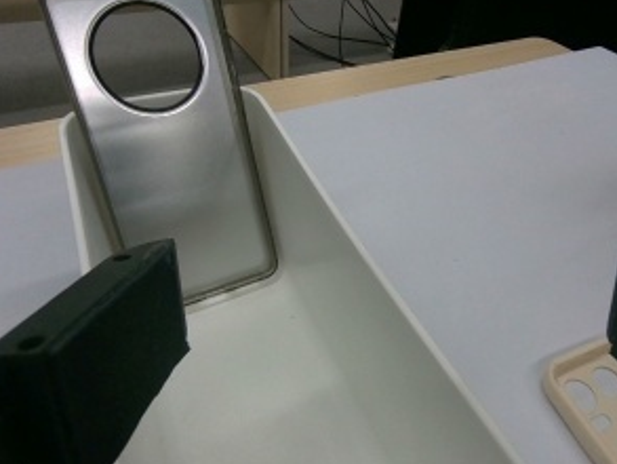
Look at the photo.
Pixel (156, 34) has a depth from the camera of two hundred seventeen centimetres.
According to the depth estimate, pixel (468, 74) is fifty-five centimetres from the camera.
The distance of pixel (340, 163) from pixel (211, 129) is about fourteen centimetres.
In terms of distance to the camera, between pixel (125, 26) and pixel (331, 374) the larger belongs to pixel (125, 26).
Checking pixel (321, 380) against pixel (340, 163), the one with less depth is pixel (321, 380).
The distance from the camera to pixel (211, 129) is twenty-five centimetres.
